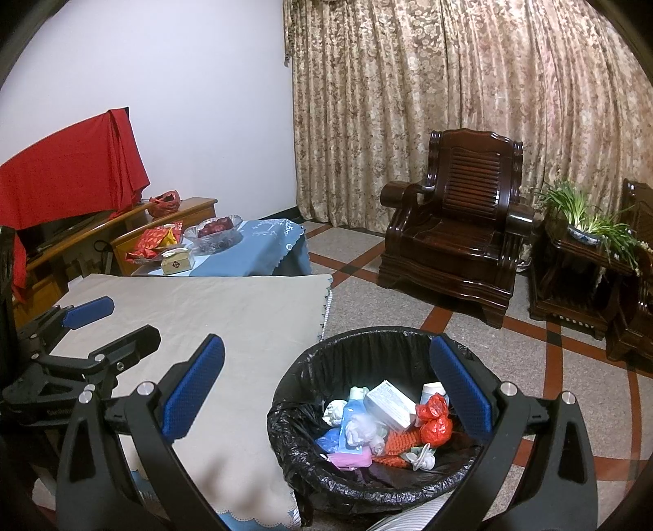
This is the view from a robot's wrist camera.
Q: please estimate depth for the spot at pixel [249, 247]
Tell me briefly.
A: Roughly 0.95m.
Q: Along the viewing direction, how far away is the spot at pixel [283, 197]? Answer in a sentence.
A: That's 2.65m.
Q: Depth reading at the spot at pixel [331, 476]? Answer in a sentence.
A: Its depth is about 0.21m.
